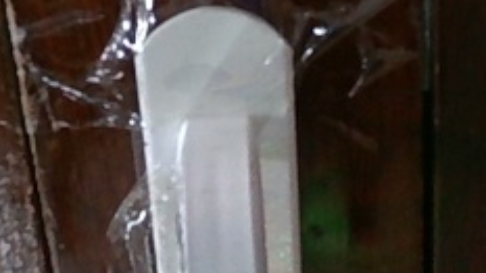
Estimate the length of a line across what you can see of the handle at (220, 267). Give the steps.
True size ≈ 2.7 cm
Opposite edges: (158, 270), (299, 264)
Size in the image = sqrt((299 - 158)^2 + (270 - 264)^2) = 141 px
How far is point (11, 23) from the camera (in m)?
0.157
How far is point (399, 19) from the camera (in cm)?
15.8
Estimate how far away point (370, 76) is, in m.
0.162
